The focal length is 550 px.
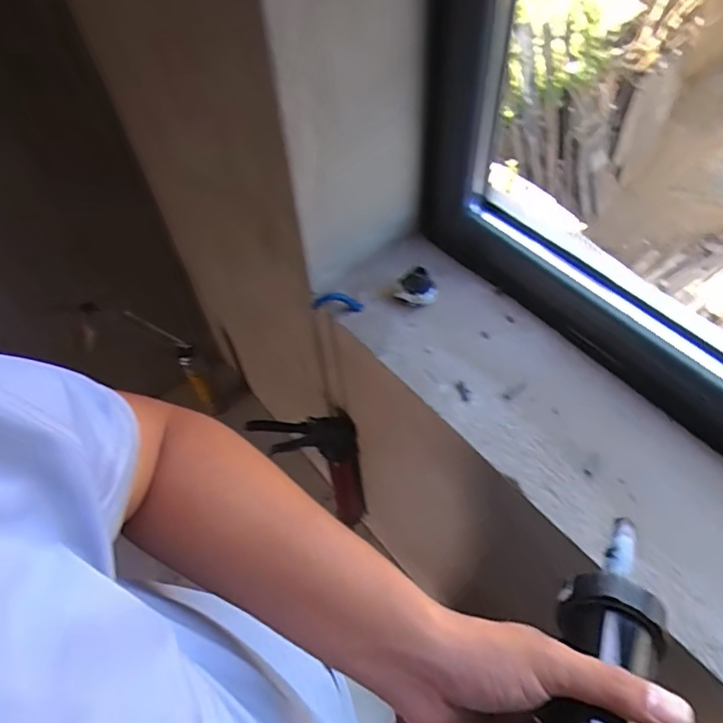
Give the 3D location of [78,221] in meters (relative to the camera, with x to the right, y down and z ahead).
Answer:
(-0.660, -0.325, 1.287)

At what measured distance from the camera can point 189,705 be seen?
21.5cm

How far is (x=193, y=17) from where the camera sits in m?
0.522

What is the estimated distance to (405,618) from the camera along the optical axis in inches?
12.40

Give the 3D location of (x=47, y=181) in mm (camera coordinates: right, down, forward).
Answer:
(-661, -379, 1165)

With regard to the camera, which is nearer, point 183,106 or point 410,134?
point 410,134

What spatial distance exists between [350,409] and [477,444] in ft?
1.189

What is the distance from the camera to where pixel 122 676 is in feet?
0.637

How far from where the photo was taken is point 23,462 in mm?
192

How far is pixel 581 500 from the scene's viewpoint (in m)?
0.640

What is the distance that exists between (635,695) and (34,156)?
1289mm

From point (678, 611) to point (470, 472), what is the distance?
45.8 centimetres

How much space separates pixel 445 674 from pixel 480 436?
0.413 metres

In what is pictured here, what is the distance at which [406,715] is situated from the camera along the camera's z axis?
31.5 cm

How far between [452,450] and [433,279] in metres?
0.322

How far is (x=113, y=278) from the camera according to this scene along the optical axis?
1437 mm

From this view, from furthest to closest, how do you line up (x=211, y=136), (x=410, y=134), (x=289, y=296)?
(x=289, y=296), (x=211, y=136), (x=410, y=134)

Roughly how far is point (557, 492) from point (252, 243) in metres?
0.892

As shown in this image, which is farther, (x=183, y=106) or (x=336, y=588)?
(x=183, y=106)

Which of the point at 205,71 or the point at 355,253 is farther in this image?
the point at 355,253

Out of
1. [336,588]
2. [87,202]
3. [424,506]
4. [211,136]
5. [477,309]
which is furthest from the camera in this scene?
[87,202]

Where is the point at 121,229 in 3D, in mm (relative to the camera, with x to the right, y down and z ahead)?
(-566, -311, 1303)

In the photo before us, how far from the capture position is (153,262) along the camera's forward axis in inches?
54.75
